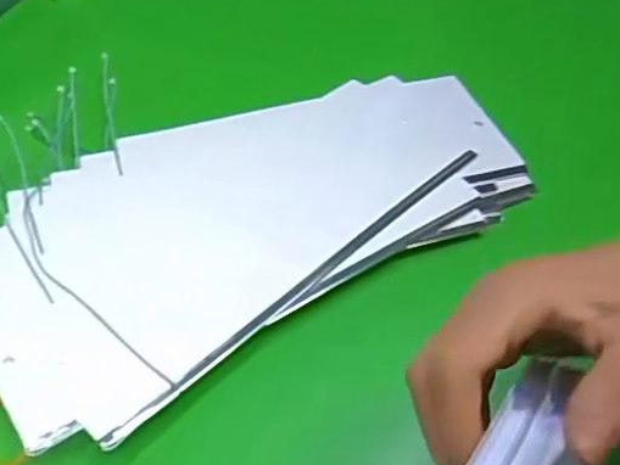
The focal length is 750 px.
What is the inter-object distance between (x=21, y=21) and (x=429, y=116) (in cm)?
34.4

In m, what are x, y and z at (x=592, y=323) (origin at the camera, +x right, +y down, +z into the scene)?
(0.098, 0.031, 0.262)

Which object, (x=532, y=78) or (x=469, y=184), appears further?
(x=532, y=78)

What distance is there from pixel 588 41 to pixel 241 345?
75.3 centimetres

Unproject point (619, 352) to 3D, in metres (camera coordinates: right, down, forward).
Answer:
(0.104, 0.040, 0.255)

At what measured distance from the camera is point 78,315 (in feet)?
1.355

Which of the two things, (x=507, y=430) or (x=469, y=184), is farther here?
(x=469, y=184)

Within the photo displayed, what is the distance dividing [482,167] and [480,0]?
46.6cm

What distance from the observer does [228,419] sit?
16.15 inches

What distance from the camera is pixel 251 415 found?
1.354 feet

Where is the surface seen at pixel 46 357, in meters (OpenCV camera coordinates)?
(-0.140, 0.066, 0.394)

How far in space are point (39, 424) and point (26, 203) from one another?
0.526 ft

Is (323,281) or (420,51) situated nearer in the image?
(323,281)

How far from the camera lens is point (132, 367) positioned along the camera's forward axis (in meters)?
0.393

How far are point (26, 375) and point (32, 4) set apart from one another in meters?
0.364

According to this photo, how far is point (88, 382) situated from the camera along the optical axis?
0.384 m

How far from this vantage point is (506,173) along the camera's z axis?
0.496m

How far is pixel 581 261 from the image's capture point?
282mm

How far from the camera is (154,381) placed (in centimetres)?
38.8

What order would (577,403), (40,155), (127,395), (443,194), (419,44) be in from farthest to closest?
(419,44), (40,155), (443,194), (127,395), (577,403)

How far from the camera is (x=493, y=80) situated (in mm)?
1005

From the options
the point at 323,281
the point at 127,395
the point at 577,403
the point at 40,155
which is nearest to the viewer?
the point at 577,403
